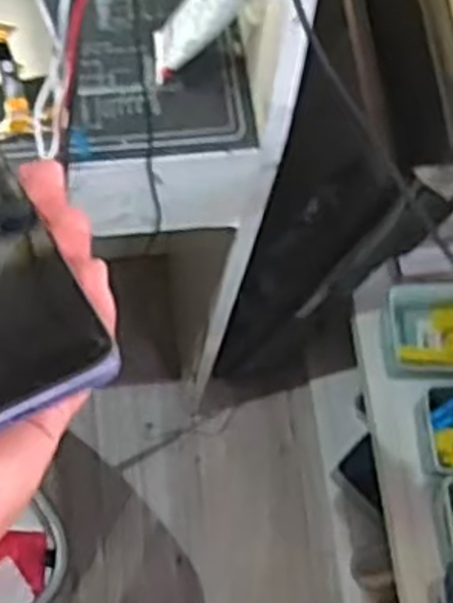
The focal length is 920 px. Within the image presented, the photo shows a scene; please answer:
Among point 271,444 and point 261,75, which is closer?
point 261,75

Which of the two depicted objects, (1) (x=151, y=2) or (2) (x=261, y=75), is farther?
(1) (x=151, y=2)

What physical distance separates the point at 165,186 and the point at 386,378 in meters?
0.500

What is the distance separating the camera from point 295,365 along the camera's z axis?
1448 mm

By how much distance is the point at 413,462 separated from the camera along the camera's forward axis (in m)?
1.093

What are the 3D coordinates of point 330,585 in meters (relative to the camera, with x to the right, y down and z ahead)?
(0.151, 0.415, 1.336)

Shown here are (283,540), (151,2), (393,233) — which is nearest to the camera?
(151,2)

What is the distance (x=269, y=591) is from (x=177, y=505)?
182mm

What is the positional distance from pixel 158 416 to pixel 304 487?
245mm

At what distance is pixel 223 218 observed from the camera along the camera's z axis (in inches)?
31.45

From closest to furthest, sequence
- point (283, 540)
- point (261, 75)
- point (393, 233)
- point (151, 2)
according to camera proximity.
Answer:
point (261, 75) < point (151, 2) < point (393, 233) < point (283, 540)

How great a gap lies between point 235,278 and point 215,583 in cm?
59.8

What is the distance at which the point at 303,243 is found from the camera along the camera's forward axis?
1022 mm

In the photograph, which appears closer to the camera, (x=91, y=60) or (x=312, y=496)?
(x=91, y=60)

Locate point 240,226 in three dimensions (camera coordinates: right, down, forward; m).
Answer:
(0.011, -0.064, 0.806)

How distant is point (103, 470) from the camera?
1360 mm

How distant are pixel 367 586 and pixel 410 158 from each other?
694mm

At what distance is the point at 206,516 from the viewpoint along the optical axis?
135.1 centimetres

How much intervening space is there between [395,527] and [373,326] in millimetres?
243

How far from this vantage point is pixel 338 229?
0.980m

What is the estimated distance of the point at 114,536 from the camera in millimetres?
1331

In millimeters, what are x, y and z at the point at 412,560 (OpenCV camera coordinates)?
(215, 303, 1076)

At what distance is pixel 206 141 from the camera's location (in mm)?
692
